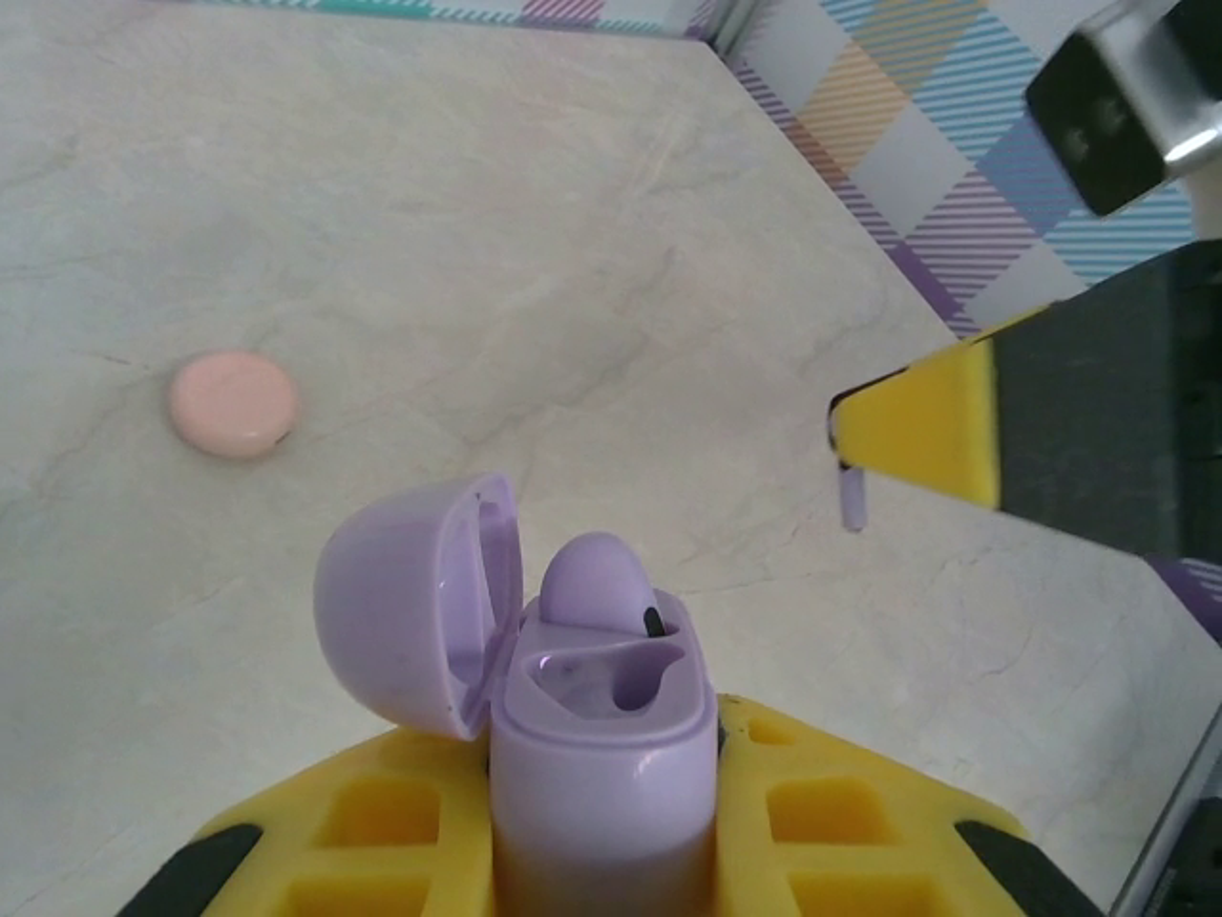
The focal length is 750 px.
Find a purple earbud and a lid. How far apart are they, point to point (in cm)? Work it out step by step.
Purple earbud: at (596, 583), depth ≈ 8.1 cm
Lid: at (417, 581), depth ≈ 6.1 cm
Offset in the image plane ≈ 1.5 cm
Depth offset = 8.1 - 6.1 = 2.0 cm
Distance = √(offset in the image plane² + depth offset²) = √(1.5² + 2.0²) = 2.5 cm
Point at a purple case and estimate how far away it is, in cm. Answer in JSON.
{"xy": [434, 669], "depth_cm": 6.2}
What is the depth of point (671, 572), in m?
0.379
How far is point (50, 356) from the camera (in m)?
0.307
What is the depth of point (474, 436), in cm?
37.4
